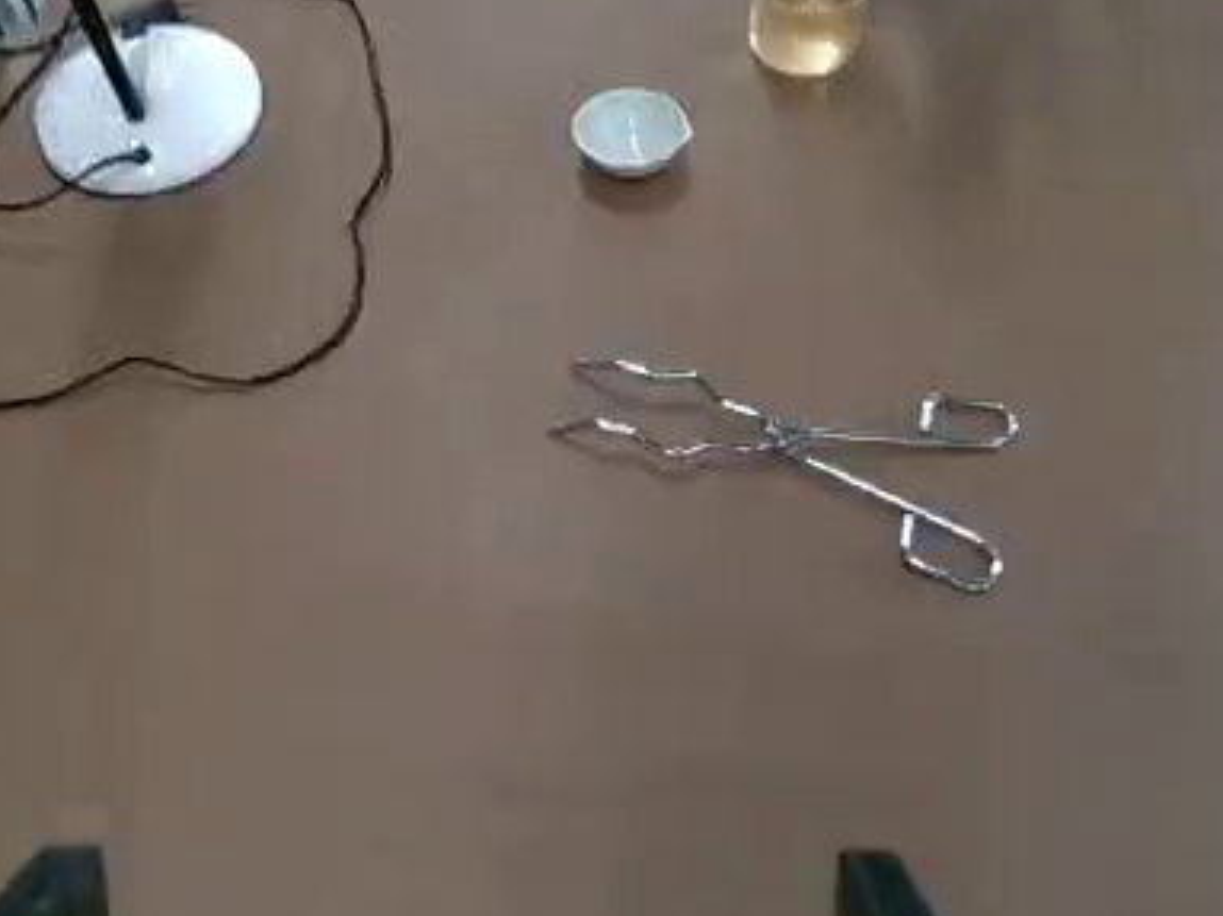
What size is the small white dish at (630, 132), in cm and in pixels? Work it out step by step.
Physical span ≈ 6.8 cm
Edge pixels: (573, 132), (691, 132)
Apparent span = 691 - 573 = 118 px
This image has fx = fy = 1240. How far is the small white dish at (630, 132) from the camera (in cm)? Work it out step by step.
Distance from the camera = focal length × physical span / apparent span = 1240 × 6.8 / 118 = 71.5 cm
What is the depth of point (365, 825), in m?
0.535
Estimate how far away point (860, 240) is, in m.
0.699
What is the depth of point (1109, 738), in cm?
54.6
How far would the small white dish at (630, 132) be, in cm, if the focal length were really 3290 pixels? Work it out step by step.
Distance from the camera = focal length × physical span / apparent span = 3290 × 6.8 / 118 = 189.6 cm
